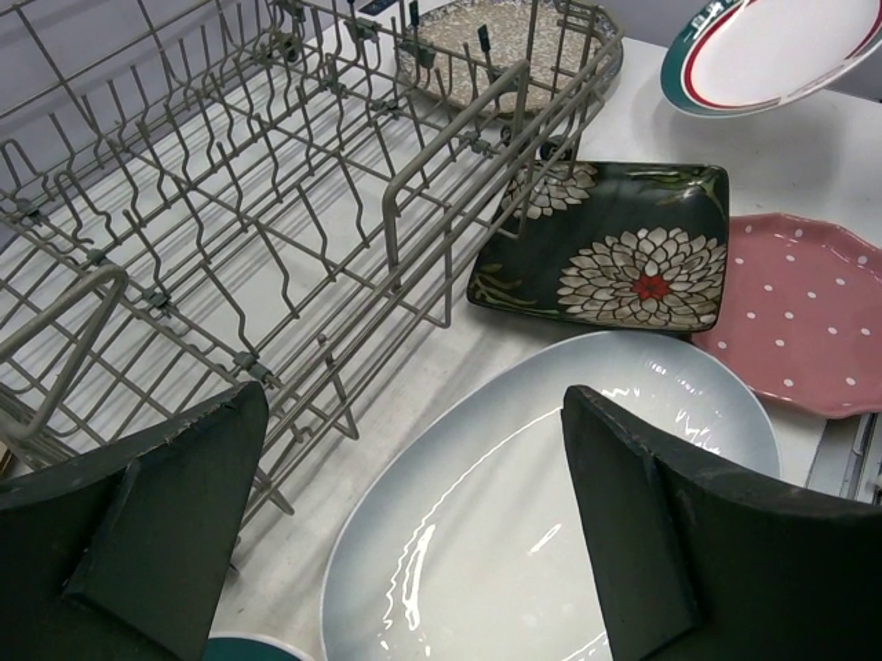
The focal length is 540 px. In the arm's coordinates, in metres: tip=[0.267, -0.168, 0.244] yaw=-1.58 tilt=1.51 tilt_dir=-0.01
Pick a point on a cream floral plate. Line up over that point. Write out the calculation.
Cream floral plate: pixel (620, 247)
Going straight down, the gripper lands at: (441, 578)
Offset right in the picture ~ 0.156 m
Offset up in the picture ~ 0.260 m
Picture right, in the arm's axes = (cos(yaw), sin(yaw)) = (cos(-1.58), sin(-1.58)) = (-0.009, -1.000)
Picture up, in the arm's axes = (-sin(yaw), cos(yaw)) = (1.000, -0.009)
Move = offset right * picture right + offset up * picture up = 0.156 * (-0.009, -1.000) + 0.260 * (1.000, -0.009) = (0.259, -0.158) m
Target = tip + move = (0.267, -0.168) + (0.259, -0.158) = (0.526, -0.326) m
Distance to move = sqrt(0.259**2 + (-0.158)**2) = 0.303 m
Lined up to begin with (within 0.02 m)? 0.303 >= 0.02, so no
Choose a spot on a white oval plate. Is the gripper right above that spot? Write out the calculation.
White oval plate: pixel (460, 563)
Going straight down, the gripper lands at: (441, 578)
Offset right in the picture ~ 0.012 m
Offset up in the picture ~ 0.009 m
Picture right, in the arm's axes = (cos(yaw), sin(yaw)) = (cos(-1.58), sin(-1.58)) = (-0.009, -1.000)
Picture up, in the arm's axes = (-sin(yaw), cos(yaw)) = (1.000, -0.009)
Move = offset right * picture right + offset up * picture up = 0.012 * (-0.009, -1.000) + 0.009 * (1.000, -0.009) = (0.009, -0.012) m
Target = tip + move = (0.267, -0.168) + (0.009, -0.012) = (0.276, -0.180) m
Distance to move = sqrt(0.009**2 + (-0.012)**2) = 0.015 m
Lined up (within 0.02 m)? 0.015 < 0.02, so yes
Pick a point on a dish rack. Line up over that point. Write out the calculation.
Dish rack: pixel (234, 207)
Going straight down, the gripper lands at: (441, 578)
Offset right in the picture ~ -0.201 m
Offset up in the picture ~ 0.338 m
Picture right, in the arm's axes = (cos(yaw), sin(yaw)) = (cos(-1.58), sin(-1.58)) = (-0.009, -1.000)
Picture up, in the arm's axes = (-sin(yaw), cos(yaw)) = (1.000, -0.009)
Move = offset right * picture right + offset up * picture up = -0.201 * (-0.009, -1.000) + 0.338 * (1.000, -0.009) = (0.340, 0.198) m
Target = tip + move = (0.267, -0.168) + (0.340, 0.198) = (0.607, 0.030) m
Distance to move = sqrt(0.340**2 + 0.198**2) = 0.393 m
Lined up to begin with (within 0.02 m)? 0.393 >= 0.02, so no
